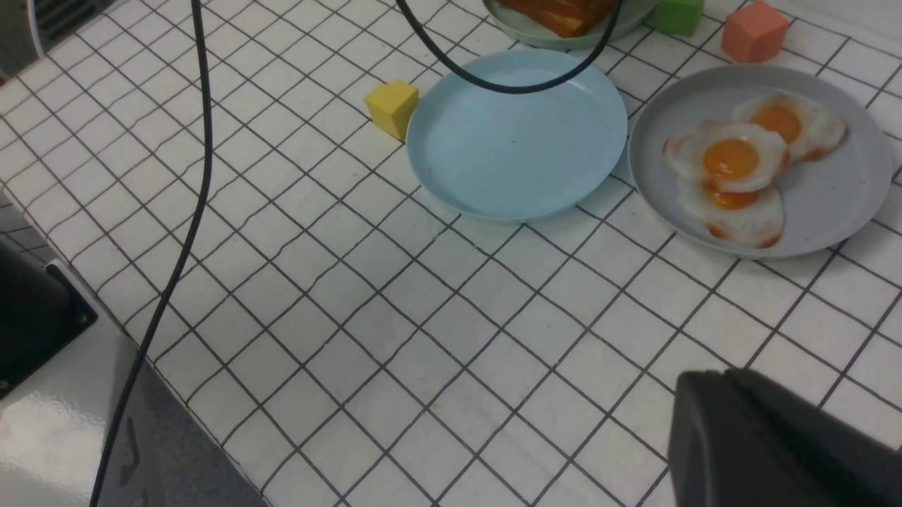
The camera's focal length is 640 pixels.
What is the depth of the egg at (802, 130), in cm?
51.2
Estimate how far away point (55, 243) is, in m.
0.59
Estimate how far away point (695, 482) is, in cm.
8.4
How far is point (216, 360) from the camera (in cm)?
49.6
